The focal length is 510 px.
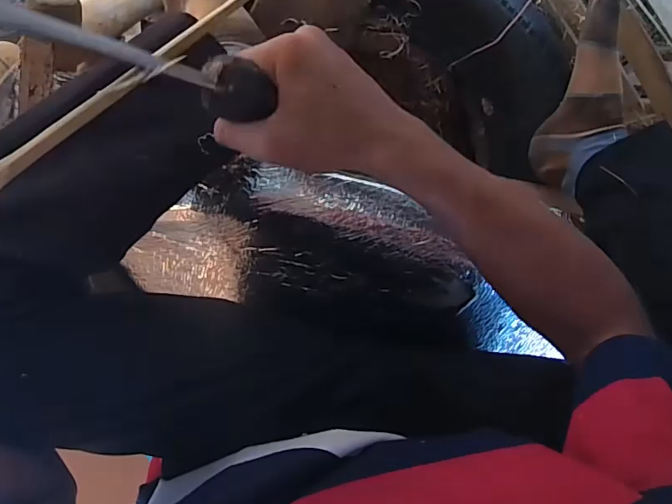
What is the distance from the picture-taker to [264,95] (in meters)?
0.270

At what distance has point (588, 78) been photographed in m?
0.465

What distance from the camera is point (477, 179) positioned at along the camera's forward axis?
0.297 m

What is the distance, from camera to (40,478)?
27.0cm

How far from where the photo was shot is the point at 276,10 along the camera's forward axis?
1.611 feet

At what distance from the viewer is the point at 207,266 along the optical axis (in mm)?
535

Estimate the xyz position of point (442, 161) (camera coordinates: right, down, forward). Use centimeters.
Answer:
(6.4, -5.1, 29.6)

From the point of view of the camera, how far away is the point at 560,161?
20.26 inches

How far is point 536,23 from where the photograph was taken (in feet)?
1.688

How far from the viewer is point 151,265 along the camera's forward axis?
1.805ft
